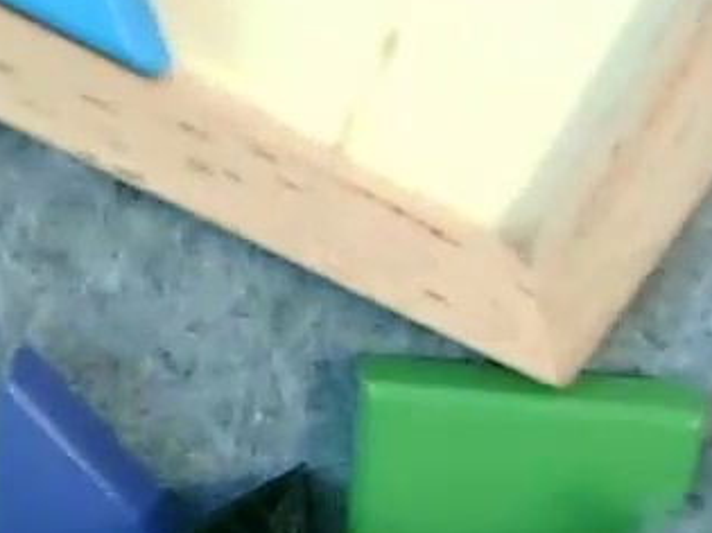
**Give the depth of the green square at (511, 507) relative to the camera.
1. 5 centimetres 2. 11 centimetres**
2.

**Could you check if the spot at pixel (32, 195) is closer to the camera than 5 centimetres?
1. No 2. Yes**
1.

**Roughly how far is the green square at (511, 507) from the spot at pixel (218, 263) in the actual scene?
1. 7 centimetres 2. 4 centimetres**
2.

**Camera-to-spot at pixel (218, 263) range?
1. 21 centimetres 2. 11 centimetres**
2.

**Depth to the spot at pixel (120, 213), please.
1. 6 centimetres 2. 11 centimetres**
2.

